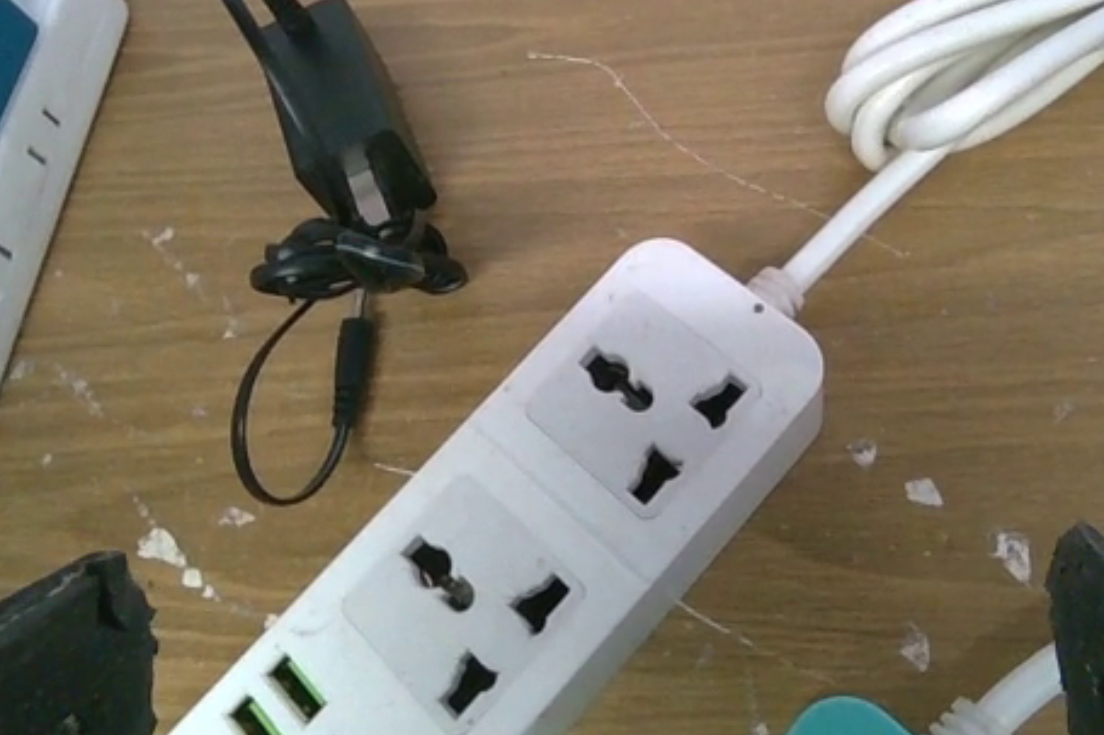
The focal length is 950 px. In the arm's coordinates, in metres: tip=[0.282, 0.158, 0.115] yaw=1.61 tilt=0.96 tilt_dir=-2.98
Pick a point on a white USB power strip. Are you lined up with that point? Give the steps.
White USB power strip: at (377, 726)
Going straight down, the gripper lands at: (701, 691)
Offset right in the image ≈ -0.054 m
Offset up in the image ≈ -0.007 m
Image right, in the arm's axes = (cos(yaw), sin(yaw)) = (cos(1.61), sin(1.61)) = (-0.039, 0.999)
Image up, in the arm's axes = (-sin(yaw), cos(yaw)) = (-0.999, -0.039)
Move = offset right × image right + offset up × image up = -0.054 × (-0.039, 0.999) + (-0.007) × (-0.999, -0.039) = (0.009, -0.054) m
New position = tip + move = (0.282, 0.158) + (0.009, -0.054) = (0.291, 0.104) m
Length of the move = √(0.009² + (-0.054)²) = 0.055 m
Lined up (within 0.02 m)? 0.055 ≥ 0.02, so no
